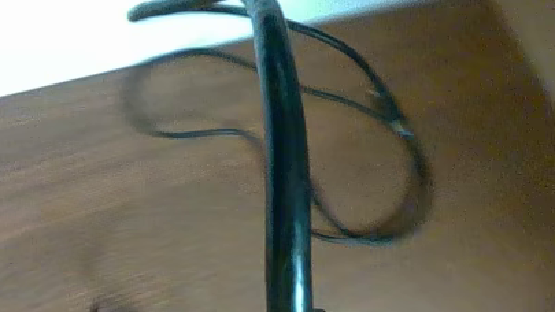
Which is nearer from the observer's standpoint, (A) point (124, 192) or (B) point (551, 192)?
(A) point (124, 192)

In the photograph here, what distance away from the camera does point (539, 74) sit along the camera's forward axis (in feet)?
1.822

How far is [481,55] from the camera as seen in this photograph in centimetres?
55.7

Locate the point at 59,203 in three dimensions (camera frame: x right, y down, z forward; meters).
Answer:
(-0.209, 0.046, 0.437)

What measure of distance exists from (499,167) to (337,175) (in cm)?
19.4

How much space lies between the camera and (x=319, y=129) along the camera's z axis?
49.5cm

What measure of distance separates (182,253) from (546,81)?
48.9cm

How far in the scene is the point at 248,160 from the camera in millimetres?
473

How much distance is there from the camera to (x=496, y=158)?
1.658 feet

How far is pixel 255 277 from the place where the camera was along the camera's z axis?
43.0cm

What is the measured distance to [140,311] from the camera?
409 millimetres

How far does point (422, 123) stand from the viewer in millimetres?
512

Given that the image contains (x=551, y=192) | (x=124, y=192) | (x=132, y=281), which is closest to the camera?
(x=132, y=281)

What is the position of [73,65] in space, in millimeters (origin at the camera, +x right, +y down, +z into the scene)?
(-208, -93, 466)

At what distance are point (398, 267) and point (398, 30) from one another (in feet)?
0.967

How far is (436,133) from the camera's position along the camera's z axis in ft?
1.670

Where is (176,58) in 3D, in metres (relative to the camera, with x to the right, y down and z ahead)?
(-0.113, -0.110, 0.508)

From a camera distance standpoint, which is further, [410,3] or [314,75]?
[410,3]

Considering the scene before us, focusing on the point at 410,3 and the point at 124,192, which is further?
the point at 410,3

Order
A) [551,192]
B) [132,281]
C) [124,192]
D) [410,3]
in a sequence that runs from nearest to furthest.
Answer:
[132,281]
[124,192]
[551,192]
[410,3]

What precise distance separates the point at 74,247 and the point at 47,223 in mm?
35

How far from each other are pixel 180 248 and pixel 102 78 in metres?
0.205

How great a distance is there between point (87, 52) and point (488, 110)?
455 millimetres
